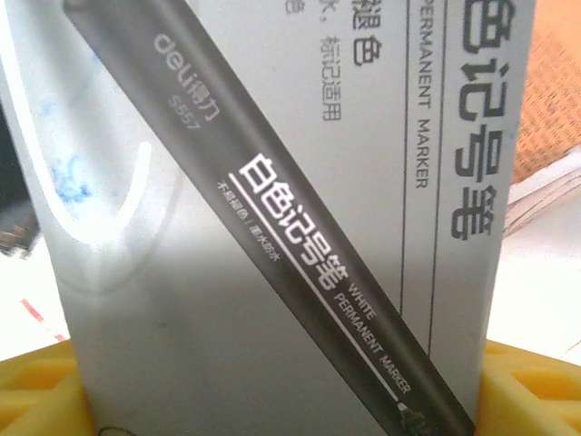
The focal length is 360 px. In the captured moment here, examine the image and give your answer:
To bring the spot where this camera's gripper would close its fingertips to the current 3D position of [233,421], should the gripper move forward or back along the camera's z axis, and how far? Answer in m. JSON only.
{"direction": "back", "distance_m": 0.032}

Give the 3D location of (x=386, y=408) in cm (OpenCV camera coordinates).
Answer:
(1.7, 3.3, 6.1)

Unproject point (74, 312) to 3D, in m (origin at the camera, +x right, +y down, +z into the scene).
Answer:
(-0.034, 0.015, 0.056)

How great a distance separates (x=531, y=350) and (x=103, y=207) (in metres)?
0.23

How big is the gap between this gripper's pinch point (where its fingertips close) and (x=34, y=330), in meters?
0.22

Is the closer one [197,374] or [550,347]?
[197,374]

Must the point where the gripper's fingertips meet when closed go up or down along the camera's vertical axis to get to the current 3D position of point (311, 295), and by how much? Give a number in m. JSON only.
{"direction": "up", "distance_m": 0.022}

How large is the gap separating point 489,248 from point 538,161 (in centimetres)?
15.3

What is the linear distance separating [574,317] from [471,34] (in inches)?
8.24

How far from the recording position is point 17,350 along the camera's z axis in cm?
23.0

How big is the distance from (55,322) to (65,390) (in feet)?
0.66

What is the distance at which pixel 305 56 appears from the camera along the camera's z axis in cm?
4.7

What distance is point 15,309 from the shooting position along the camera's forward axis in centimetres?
23.0

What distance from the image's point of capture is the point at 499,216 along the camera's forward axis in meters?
0.05

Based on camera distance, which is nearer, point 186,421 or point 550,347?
point 186,421

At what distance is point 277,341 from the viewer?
57mm

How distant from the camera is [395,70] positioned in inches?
1.87

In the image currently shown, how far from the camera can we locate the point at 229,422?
0.202ft

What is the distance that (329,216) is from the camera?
2.05 inches

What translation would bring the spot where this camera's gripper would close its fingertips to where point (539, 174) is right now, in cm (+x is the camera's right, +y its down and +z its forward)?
(12.2, -5.5, 7.9)

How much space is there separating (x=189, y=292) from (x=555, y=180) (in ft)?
0.63

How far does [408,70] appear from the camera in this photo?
4.8 cm

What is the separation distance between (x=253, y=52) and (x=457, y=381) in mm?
62

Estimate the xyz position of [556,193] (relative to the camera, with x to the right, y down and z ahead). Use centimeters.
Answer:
(13.4, -1.1, 17.6)

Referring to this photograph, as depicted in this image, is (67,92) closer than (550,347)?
Yes
